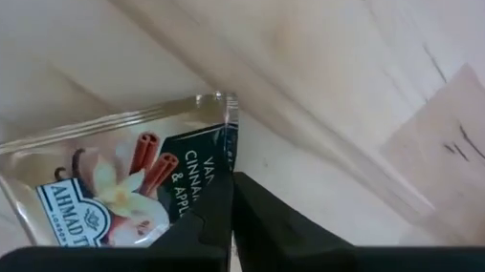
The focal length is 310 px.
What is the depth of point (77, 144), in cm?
9.8
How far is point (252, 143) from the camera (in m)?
0.114
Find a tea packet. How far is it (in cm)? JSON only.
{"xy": [102, 178], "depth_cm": 10.2}
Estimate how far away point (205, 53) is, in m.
0.098
